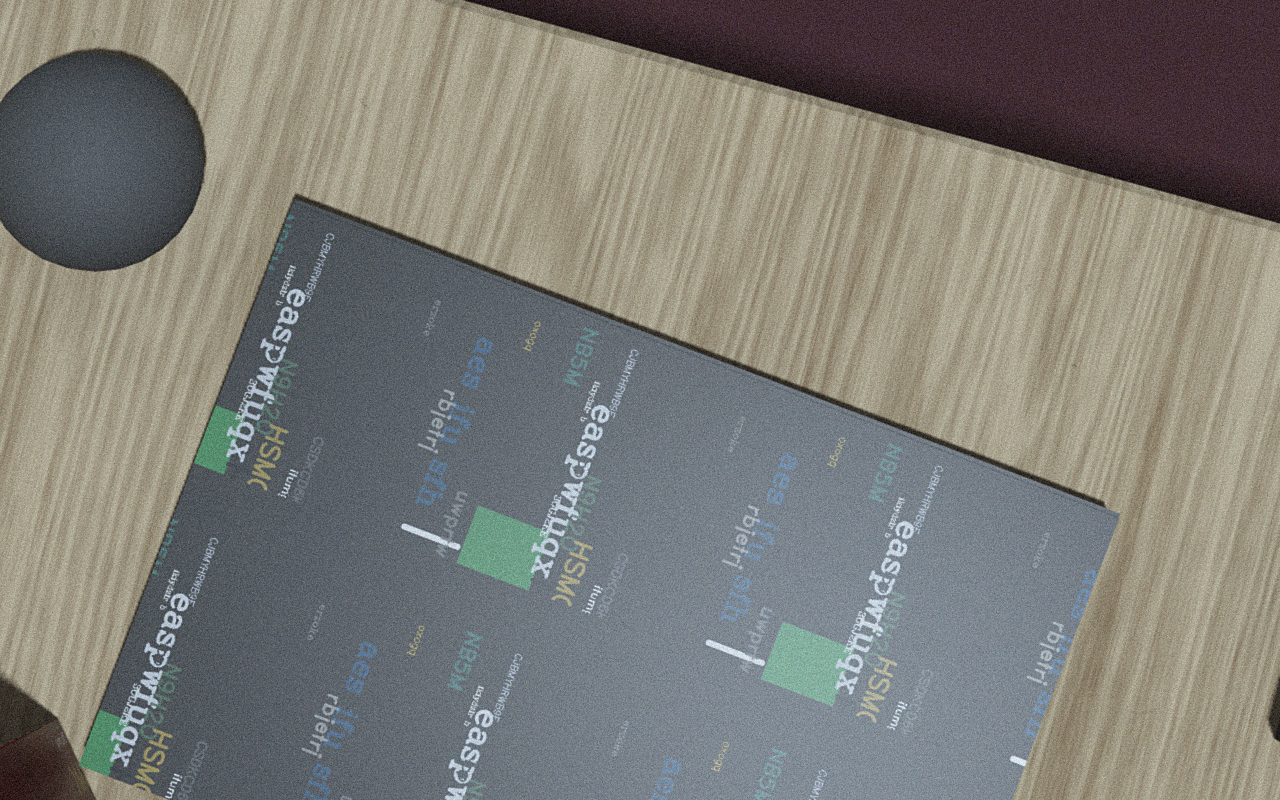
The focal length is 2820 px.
- camera depth of the ball near (96, 162): 53.4 centimeters
- depth reading for the book near (572, 567): 56.0 centimeters
- point (745, 675) depth (from camera): 56.0 centimeters
- estimated depth of point (733, 644): 56.0 centimeters
